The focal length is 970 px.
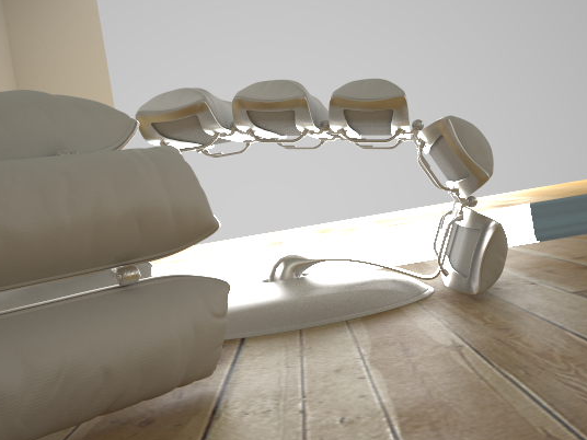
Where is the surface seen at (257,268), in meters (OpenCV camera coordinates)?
(-0.12, 0.17, 3.34)

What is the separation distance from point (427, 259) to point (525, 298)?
1.01 metres

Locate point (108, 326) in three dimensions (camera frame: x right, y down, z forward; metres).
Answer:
(-0.19, 0.11, 1.01)

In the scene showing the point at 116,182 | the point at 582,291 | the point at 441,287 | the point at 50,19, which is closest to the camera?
the point at 116,182

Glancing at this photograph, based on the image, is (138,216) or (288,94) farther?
(288,94)

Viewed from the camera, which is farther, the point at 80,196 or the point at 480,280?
the point at 480,280

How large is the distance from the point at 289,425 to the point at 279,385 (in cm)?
21

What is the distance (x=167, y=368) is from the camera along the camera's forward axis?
41.8 inches

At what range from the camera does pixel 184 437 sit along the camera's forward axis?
0.94 meters

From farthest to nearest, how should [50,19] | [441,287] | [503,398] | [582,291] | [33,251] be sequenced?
[50,19]
[441,287]
[582,291]
[33,251]
[503,398]

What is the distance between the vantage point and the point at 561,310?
1.34 m

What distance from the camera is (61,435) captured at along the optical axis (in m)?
1.05

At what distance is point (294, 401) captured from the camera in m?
1.03

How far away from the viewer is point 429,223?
14.8 ft

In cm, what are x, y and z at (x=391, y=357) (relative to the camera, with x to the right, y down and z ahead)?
(12, 17, 119)

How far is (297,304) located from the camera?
1642 mm

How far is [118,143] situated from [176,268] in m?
3.13

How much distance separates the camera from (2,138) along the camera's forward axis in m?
1.07

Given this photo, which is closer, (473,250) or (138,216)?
(138,216)

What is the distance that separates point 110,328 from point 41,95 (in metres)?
0.31

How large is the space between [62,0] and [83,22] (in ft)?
0.79

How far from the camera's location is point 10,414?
89 centimetres

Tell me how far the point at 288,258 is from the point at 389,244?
1.66 metres
